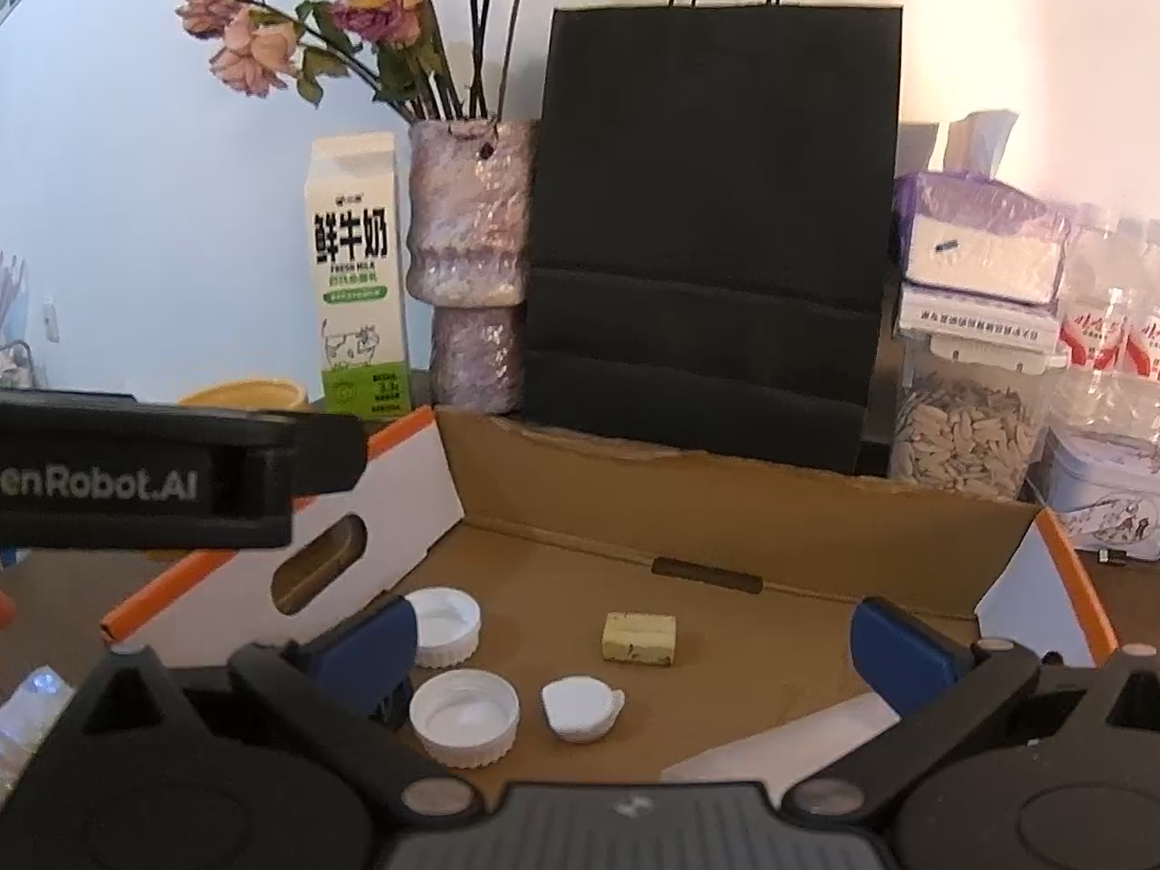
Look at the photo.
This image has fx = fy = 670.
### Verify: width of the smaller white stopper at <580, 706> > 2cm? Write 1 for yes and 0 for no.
1

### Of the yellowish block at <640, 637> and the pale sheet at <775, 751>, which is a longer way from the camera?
That would be the yellowish block.

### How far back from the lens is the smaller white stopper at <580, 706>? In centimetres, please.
Somewhere near 24.4cm.

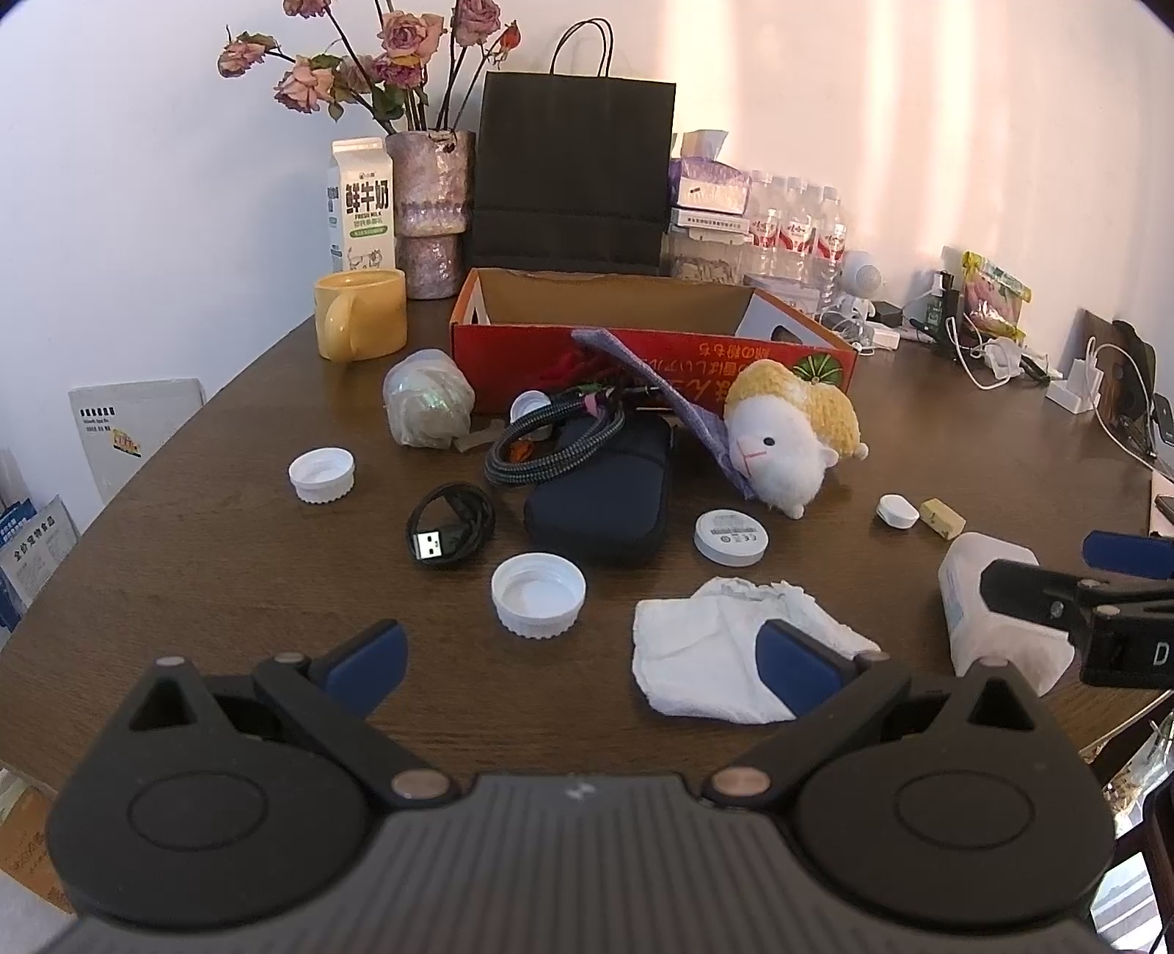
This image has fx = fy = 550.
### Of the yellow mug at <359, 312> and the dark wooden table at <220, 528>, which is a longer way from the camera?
That would be the yellow mug.

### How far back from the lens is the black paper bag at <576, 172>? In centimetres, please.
Somewhere near 63.6cm.

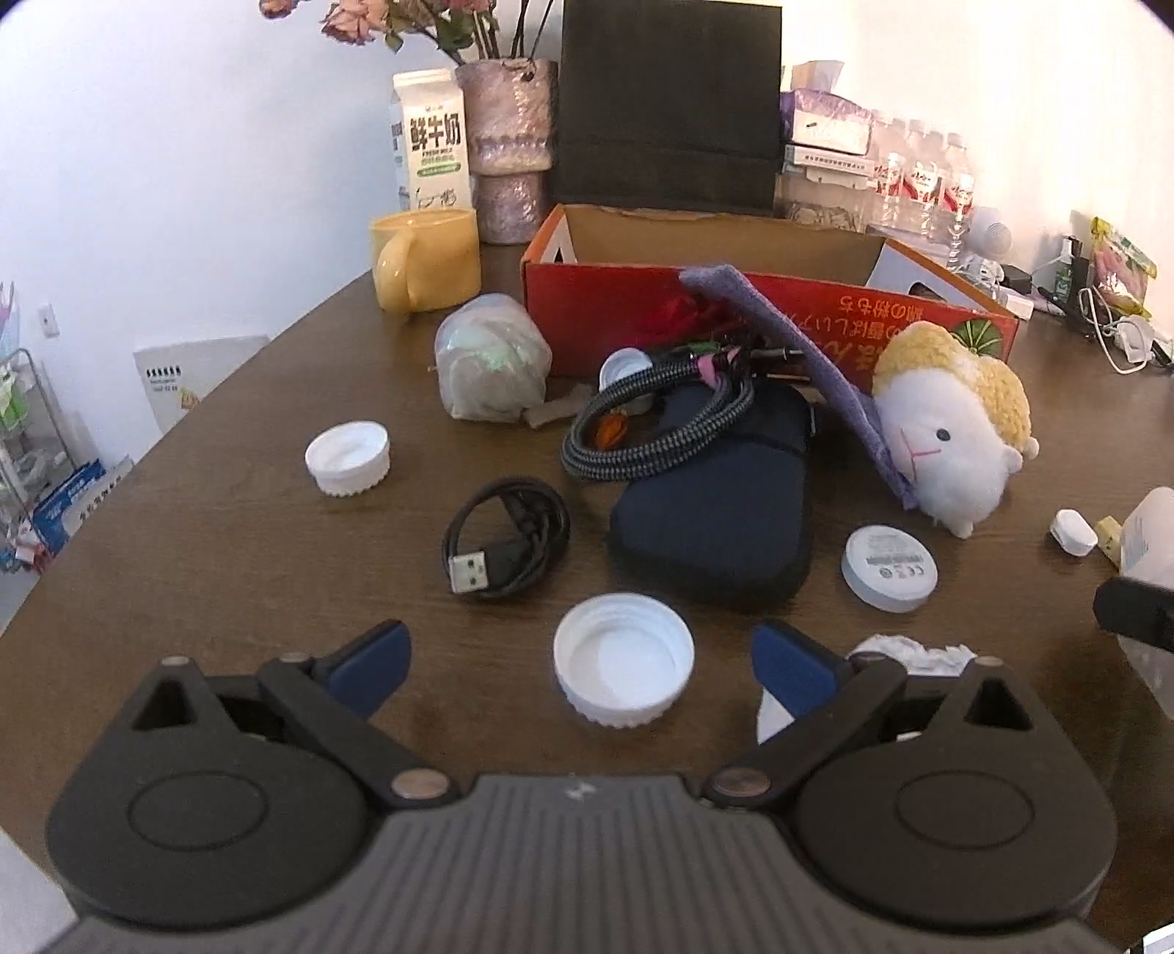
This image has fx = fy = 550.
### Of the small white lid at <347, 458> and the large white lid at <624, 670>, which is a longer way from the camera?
That would be the small white lid.

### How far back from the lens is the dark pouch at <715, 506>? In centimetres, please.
Somewhere near 19.0cm.

